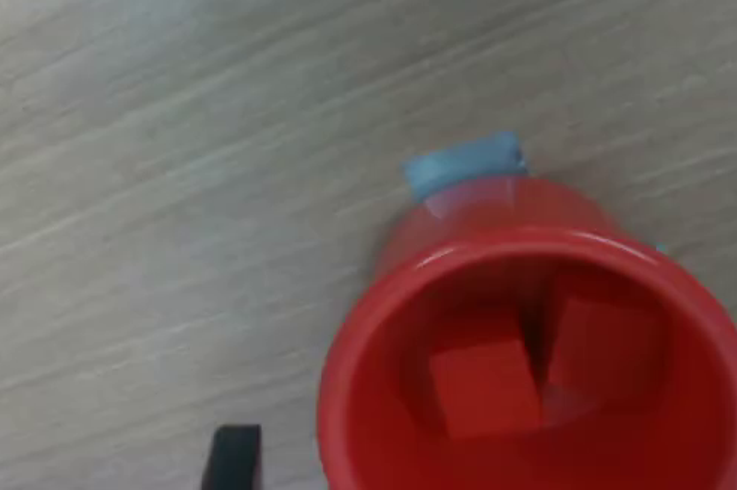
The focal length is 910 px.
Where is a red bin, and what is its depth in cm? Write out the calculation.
Pixel: (491, 242)
Endpoints: (340, 333), (736, 333)
Size in pixels = 736 − 340 = 396 px
Actual size ≈ 8.3 cm
Distance = focal length × actual size ÷ size in pixels = 910 × 8.3 ÷ 396 = 19.1 cm
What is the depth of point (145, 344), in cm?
28.7
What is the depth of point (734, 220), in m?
0.261
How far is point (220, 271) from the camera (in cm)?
27.9
